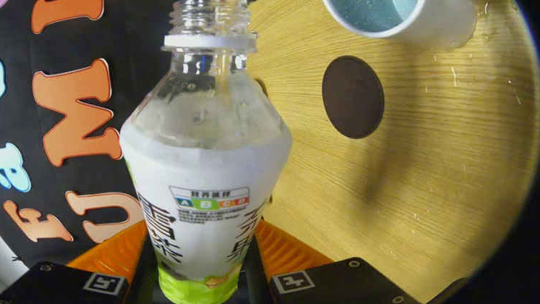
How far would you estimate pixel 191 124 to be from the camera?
66 mm

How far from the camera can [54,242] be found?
0.63 meters

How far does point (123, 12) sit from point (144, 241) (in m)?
0.75

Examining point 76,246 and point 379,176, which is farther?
point 76,246

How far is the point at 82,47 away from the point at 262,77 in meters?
0.56

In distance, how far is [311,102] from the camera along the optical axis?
353mm

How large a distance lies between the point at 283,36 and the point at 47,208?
1009 mm

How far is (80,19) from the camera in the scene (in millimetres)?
438

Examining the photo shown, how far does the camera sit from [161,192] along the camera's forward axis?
0.07 m

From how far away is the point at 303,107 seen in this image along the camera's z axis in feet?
1.23

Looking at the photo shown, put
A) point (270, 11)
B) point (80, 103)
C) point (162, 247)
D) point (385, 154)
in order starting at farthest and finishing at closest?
point (80, 103) → point (270, 11) → point (385, 154) → point (162, 247)

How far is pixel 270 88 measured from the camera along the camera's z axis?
0.45 metres

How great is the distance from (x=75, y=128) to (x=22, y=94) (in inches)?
10.31

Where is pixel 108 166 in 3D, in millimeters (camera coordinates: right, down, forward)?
(-500, 69, 626)

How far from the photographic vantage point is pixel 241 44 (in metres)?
0.07

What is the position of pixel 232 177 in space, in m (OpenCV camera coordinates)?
(-0.010, 0.009, 0.067)

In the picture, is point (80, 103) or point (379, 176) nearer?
point (379, 176)
